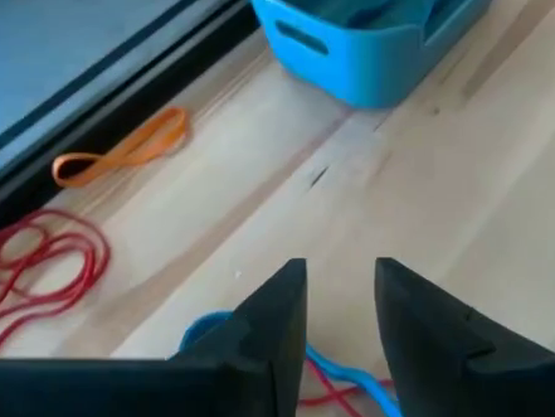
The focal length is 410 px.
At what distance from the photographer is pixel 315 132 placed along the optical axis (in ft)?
0.715

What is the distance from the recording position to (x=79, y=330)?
0.627 ft

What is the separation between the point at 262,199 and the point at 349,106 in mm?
72

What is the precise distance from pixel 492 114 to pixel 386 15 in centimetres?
8.9

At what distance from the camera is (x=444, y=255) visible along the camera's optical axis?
0.569 ft

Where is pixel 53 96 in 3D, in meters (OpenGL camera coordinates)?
(-0.853, 0.429, -1.616)

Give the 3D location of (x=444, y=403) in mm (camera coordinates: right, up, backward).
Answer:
(27, -32, -64)

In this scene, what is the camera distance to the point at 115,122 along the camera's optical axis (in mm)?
235

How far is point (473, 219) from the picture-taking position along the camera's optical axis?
0.585ft

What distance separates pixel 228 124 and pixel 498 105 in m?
0.146

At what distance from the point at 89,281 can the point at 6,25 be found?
219.9cm

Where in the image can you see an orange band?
[123,151]

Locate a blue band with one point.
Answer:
[339,377]

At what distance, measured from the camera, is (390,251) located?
17.9 centimetres

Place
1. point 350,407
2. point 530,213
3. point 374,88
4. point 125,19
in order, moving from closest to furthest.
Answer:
point 350,407 < point 530,213 < point 374,88 < point 125,19

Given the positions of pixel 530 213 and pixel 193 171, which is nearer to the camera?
pixel 530 213

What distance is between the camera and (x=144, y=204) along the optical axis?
8.57 inches

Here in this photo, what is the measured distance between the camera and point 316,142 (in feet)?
0.706

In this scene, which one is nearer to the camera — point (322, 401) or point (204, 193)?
point (322, 401)
